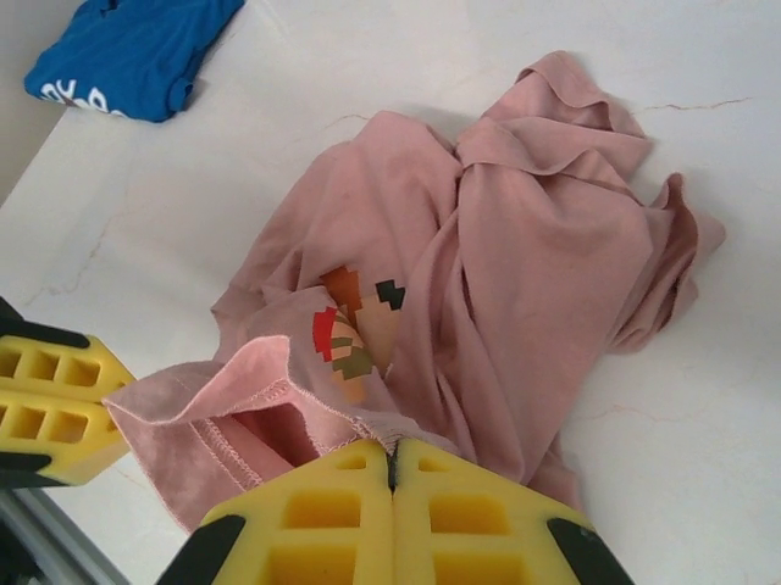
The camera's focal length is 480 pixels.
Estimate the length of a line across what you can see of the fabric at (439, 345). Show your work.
Actual size ≈ 26.6 cm
Edges: (280, 207), (559, 449)
Apparent size = √((559 − 280)² + (449 − 207)²) = 369 px
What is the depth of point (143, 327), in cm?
42.8
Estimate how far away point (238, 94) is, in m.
0.49
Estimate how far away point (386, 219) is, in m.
0.32
